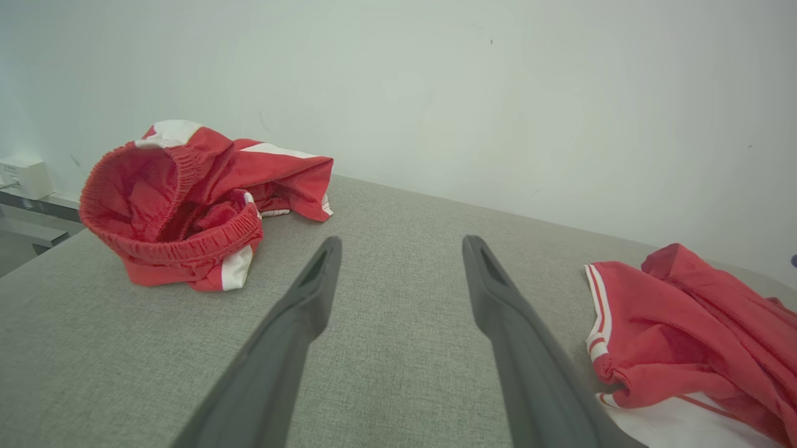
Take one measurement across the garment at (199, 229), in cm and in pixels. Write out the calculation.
Actual span ~ 12.1 cm
Edge pixels: (186, 281), (224, 136)
Span in pixels = sqrt((224 - 186)**2 + (281 - 136)**2) = 150 px
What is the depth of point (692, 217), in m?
0.625
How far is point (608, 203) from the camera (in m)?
0.625
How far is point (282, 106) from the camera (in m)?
0.575
